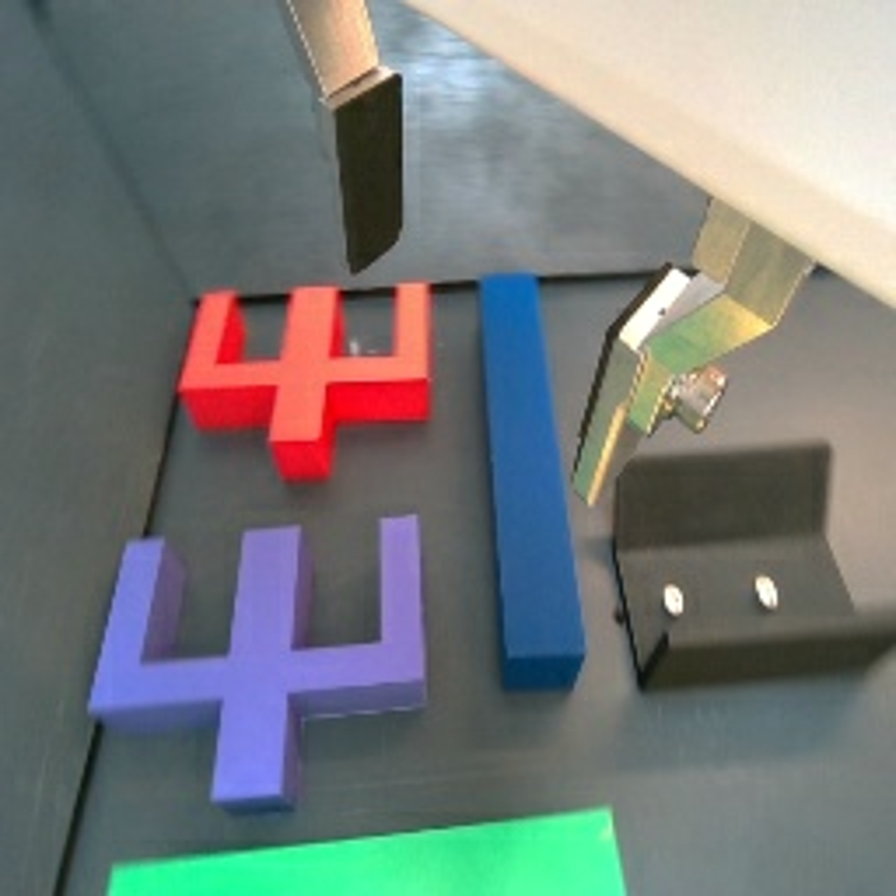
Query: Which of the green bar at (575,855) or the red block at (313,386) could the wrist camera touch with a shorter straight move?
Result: the green bar
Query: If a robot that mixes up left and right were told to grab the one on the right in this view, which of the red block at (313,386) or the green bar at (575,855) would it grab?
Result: the red block
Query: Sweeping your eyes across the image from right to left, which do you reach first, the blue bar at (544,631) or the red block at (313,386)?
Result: the blue bar
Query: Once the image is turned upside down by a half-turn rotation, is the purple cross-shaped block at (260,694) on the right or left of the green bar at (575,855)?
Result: right
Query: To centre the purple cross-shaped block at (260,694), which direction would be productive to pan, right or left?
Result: left
